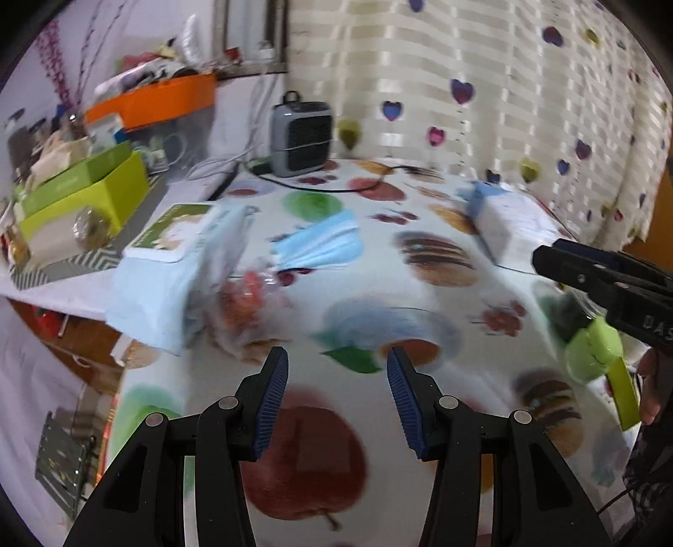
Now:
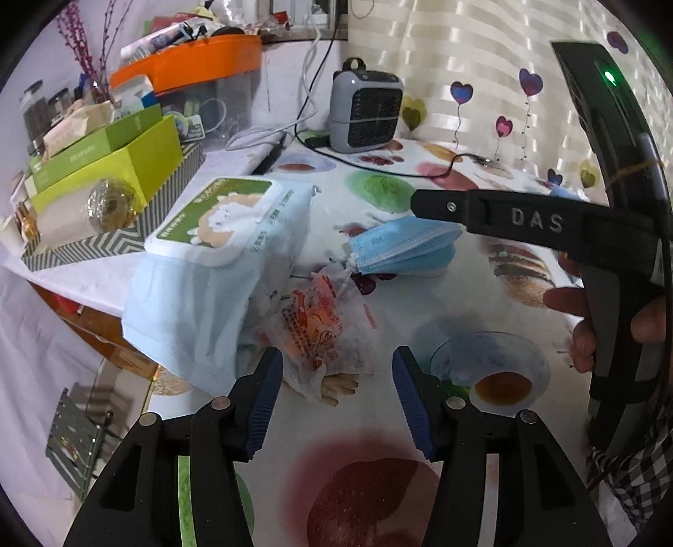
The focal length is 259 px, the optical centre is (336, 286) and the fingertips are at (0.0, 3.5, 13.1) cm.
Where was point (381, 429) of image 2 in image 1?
[295, 384]
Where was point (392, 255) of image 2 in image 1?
[306, 252]
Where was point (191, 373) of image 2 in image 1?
[155, 341]
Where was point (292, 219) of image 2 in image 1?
[227, 231]
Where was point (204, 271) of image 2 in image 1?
[163, 265]
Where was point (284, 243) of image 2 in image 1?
[219, 248]
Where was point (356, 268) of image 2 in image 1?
[279, 266]
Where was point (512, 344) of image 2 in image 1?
[420, 317]
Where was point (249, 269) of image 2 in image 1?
[192, 264]
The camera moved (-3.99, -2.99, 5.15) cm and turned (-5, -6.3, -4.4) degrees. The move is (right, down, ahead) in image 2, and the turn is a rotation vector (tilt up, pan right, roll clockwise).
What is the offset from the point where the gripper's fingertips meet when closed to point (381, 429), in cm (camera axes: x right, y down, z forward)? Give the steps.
In image 1: (295, 384)
Lens distortion: too large to triangulate
Depth by eye ≈ 13.1 cm
Right of the camera ≈ 2.6 cm
Down from the camera ≈ 8.3 cm
From the fingertips = (right, down, depth) - fingertips = (2.6, 8.3, 13.1) - (0.0, 3.5, 13.1) = (2.6, 4.8, 0.0) cm
Would the fingertips close on that exact spot? no
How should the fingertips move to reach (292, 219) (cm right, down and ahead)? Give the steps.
In image 1: (227, 231)
Lens distortion: too large to triangulate
Depth by eye ≈ 16.2 cm
Right of the camera = (x - centre x) · depth / focal length = (292 - 336) · 16.2 / 259 = -2.8 cm
Down from the camera = (y - centre y) · depth / focal length = (219 - 286) · 16.2 / 259 = -4.2 cm
From the fingertips = (right, down, depth) - fingertips = (-2.8, -4.2, 16.2) - (0.0, 3.5, 13.1) = (-2.8, -7.7, 3.1) cm
Would the fingertips close on that exact spot? no
